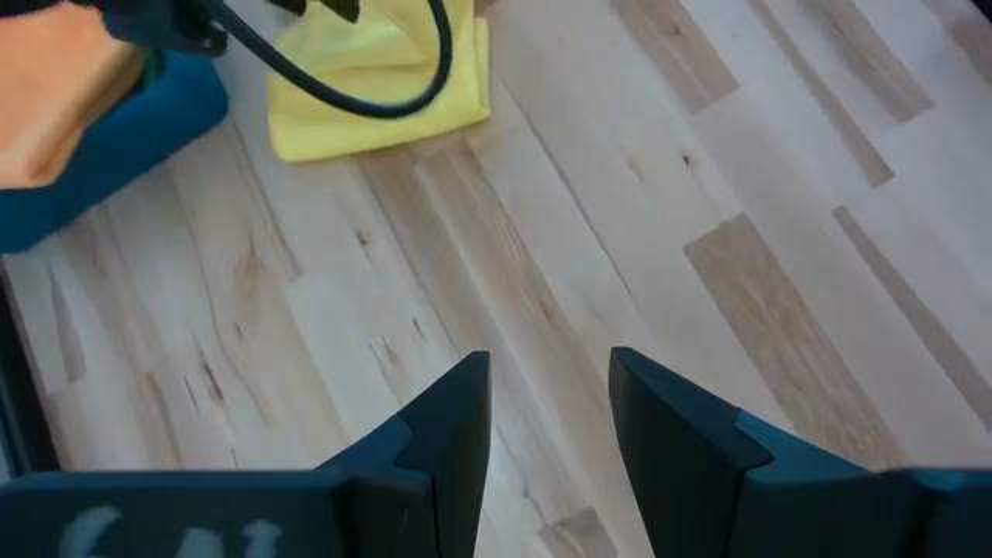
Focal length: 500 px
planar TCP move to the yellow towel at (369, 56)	left: 4.0 in and up: 3.4 in
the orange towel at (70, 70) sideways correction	left: 12.5 in
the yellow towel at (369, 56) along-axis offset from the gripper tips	11.0 in
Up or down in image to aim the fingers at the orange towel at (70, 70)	up
